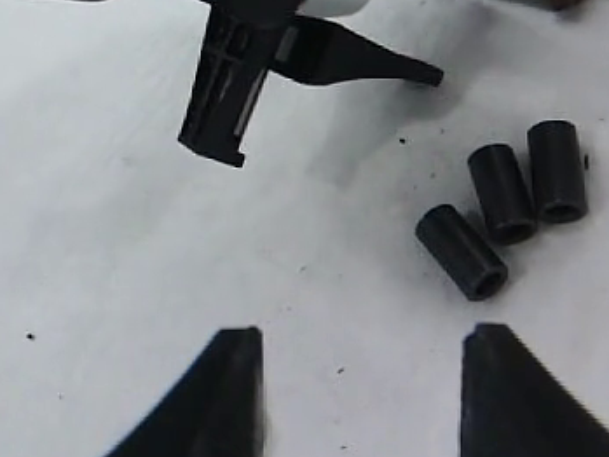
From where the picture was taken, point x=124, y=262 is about 38 centimeters away.
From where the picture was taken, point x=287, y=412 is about 32 centimeters away.
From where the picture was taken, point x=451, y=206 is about 31 centimeters away.
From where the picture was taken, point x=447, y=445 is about 11 centimeters away.
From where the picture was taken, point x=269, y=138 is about 38 centimeters away.
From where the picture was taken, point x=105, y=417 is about 35 centimeters away.
